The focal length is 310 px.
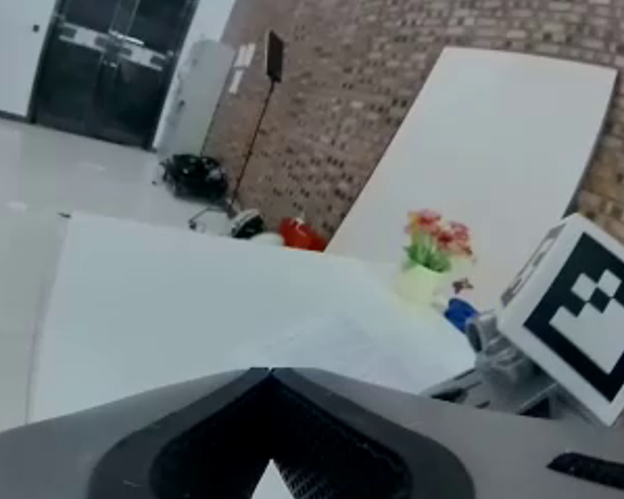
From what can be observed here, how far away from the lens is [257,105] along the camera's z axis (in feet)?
9.927

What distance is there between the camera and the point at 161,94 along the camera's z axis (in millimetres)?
4126

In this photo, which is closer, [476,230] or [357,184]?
[476,230]

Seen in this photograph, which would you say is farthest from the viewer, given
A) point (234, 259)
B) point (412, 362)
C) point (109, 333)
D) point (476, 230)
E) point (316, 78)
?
point (316, 78)

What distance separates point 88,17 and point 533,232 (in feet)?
17.420

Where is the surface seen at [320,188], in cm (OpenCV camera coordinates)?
(6.5, -43.4, 224.2)

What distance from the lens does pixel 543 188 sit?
105.9cm

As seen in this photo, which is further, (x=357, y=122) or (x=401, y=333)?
(x=357, y=122)

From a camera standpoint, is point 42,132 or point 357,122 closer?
point 357,122

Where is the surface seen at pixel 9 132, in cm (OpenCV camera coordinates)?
(-358.6, -133.8, 257.0)

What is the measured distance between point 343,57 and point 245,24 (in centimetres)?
237.1

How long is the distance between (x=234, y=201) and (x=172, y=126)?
1.801 m

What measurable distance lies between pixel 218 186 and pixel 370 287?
3.000 meters

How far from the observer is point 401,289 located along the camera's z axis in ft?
2.163

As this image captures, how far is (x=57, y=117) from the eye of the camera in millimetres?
3381

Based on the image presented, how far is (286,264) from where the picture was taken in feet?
1.874

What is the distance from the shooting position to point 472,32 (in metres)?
1.420

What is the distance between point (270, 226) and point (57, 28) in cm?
413.0

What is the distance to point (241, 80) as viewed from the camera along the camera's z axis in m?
3.386

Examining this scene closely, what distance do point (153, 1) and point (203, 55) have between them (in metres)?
1.384

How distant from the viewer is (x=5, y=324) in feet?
2.952

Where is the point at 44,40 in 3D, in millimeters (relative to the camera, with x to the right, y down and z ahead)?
(-3493, -2747, 2725)

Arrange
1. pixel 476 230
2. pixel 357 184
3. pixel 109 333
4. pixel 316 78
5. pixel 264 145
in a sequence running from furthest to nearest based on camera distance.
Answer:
1. pixel 264 145
2. pixel 316 78
3. pixel 357 184
4. pixel 476 230
5. pixel 109 333
